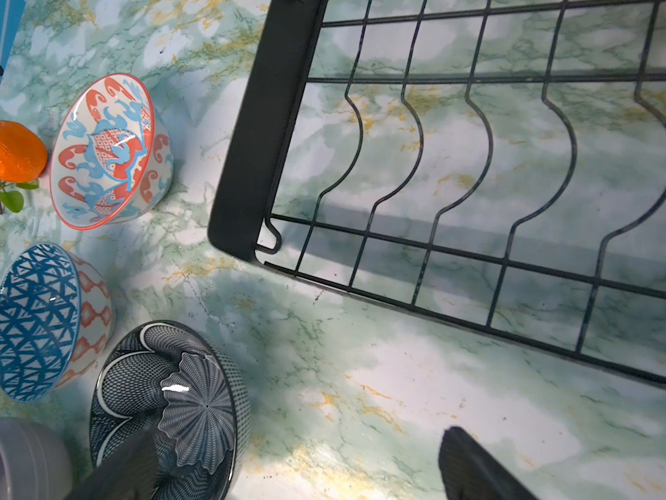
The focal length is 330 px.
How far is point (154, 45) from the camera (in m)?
0.340
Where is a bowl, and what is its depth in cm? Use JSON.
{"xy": [53, 310], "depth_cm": 29.8}
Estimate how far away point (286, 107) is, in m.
0.209
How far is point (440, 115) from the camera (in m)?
0.206
